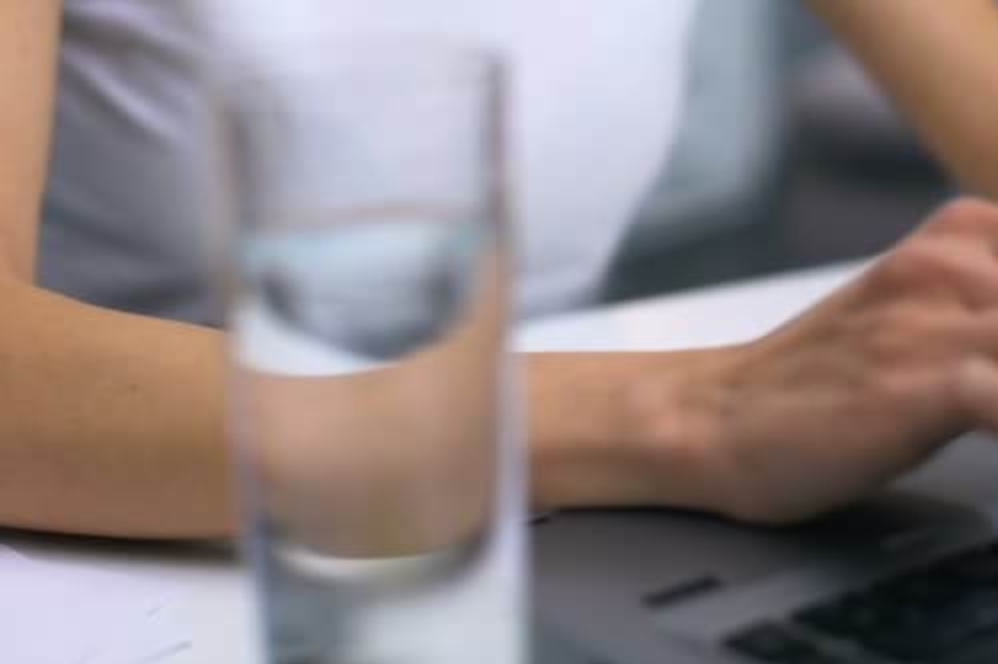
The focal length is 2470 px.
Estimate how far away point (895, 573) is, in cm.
58.7
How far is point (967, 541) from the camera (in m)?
0.60
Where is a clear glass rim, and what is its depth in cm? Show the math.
Position in the image: (361, 59)
Edges: (205, 63), (501, 55)
Size in pixels = sqrt((501 - 205)**2 + (63 - 55)**2) = 296 px
Physical size ~ 6.2 cm
Distance = focal length * physical size / size in pixels = 2470 * 6.2 / 296 = 51.7 cm
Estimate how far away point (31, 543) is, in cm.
70.2
